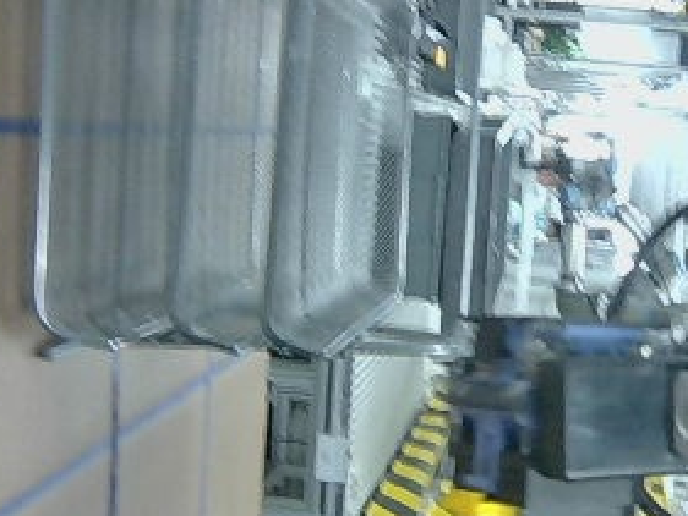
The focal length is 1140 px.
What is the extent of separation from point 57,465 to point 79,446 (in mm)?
37

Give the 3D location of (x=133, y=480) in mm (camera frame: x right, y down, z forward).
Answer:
(-171, 184, 977)

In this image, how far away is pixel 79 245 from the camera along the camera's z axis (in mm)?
792

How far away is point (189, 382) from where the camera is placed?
1104mm

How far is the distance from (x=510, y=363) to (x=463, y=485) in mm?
40

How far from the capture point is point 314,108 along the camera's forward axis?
0.785 metres

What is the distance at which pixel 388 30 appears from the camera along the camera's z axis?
99.9 centimetres

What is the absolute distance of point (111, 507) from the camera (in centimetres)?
93.9

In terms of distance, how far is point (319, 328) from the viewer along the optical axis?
0.800m

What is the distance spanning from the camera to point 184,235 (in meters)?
0.837

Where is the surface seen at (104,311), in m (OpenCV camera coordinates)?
(-0.163, 0.037, 0.817)

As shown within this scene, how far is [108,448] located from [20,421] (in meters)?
0.166

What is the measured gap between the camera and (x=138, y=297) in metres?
0.851

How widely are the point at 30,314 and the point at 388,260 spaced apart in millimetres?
410

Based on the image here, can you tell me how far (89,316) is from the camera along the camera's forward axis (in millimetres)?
800

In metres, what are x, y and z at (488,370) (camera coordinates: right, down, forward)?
(0.036, 0.028, 0.280)
